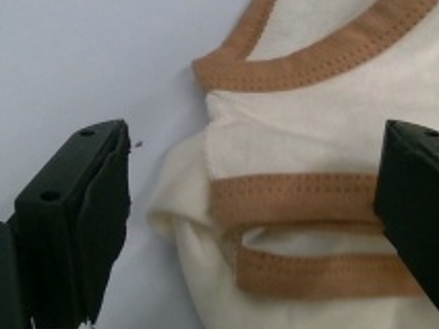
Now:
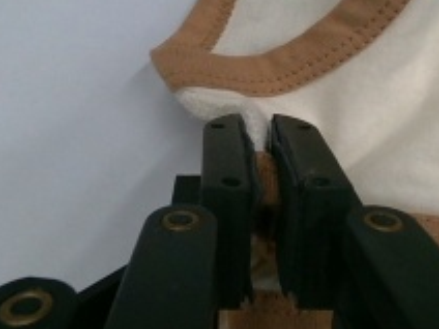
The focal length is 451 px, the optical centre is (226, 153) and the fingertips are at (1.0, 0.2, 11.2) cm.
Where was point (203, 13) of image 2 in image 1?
[242, 32]
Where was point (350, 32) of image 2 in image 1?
[367, 41]
